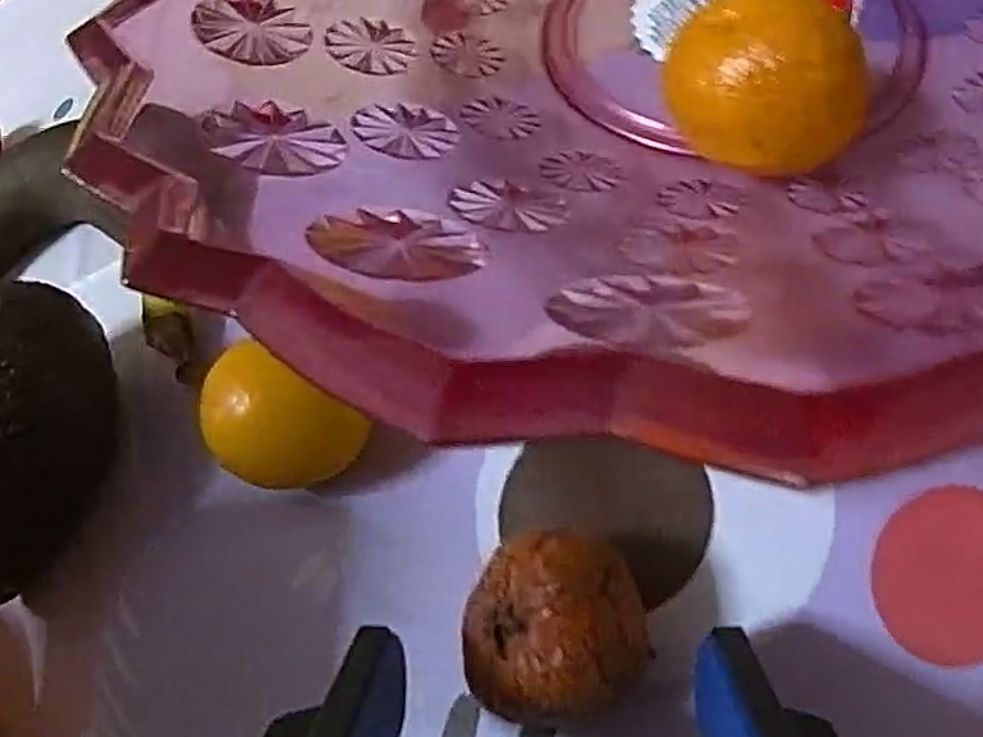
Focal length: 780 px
After a 180-degree roll of the camera about its lens axis, is the avocado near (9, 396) pictured to the right or left of the shrivelled brown fruit near (549, 621)?
Right.
From the viewpoint of someone looking out from the camera, is the avocado on their right or left?
Left.
Taking the top-left corner as the origin, which would have the minimum y pixel coordinate, the shrivelled brown fruit near (549, 621) or the avocado?
The avocado.
